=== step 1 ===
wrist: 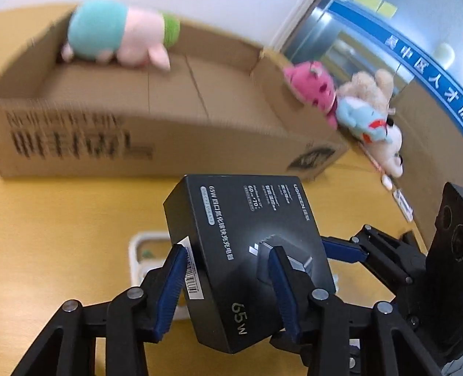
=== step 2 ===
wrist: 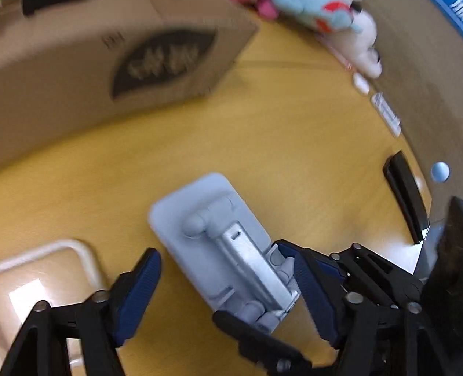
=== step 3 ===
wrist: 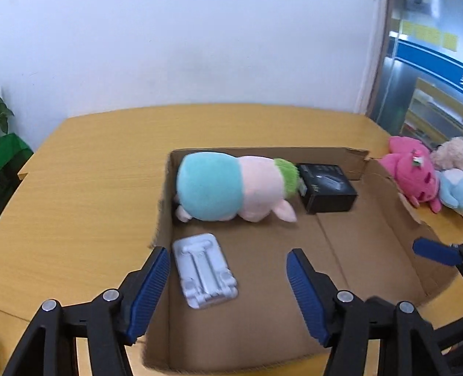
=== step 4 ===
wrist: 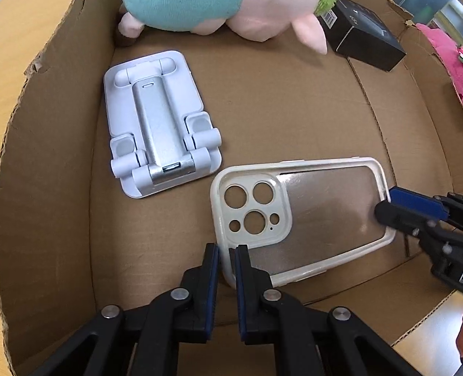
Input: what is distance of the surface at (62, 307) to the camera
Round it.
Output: 8 cm.
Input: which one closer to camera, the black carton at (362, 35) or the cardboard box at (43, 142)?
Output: The cardboard box.
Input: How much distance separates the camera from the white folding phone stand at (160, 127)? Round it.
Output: 13 cm.
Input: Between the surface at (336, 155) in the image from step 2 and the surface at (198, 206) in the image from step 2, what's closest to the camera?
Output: The surface at (198, 206) in the image from step 2.
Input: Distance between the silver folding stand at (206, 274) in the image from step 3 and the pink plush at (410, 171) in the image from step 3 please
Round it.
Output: 51 cm.
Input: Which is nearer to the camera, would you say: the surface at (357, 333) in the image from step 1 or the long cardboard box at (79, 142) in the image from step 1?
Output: The surface at (357, 333) in the image from step 1.
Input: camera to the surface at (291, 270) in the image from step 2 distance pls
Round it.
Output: 14 cm.
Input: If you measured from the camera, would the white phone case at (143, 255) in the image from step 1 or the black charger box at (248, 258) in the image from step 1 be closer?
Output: The black charger box.
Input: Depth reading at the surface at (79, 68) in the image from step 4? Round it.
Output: 10 cm.
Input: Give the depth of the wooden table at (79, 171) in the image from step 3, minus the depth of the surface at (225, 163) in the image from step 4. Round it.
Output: 31 cm.
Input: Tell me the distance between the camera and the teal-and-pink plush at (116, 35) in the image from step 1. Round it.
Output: 24 cm.
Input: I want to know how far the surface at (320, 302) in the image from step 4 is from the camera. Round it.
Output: 14 cm.
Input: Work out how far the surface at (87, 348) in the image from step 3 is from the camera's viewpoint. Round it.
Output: 19 cm.
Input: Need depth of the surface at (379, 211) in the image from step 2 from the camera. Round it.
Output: 26 cm.
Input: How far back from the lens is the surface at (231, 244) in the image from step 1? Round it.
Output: 12 cm.
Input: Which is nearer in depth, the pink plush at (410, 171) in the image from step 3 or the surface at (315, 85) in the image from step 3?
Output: The pink plush at (410, 171) in the image from step 3.
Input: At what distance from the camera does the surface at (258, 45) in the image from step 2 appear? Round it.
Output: 28 cm.
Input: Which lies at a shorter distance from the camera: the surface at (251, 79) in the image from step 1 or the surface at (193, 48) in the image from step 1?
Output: The surface at (193, 48) in the image from step 1.
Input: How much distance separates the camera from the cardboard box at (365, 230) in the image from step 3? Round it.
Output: 37 cm.
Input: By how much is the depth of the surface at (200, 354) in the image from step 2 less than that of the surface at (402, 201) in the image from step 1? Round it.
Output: 41 cm.
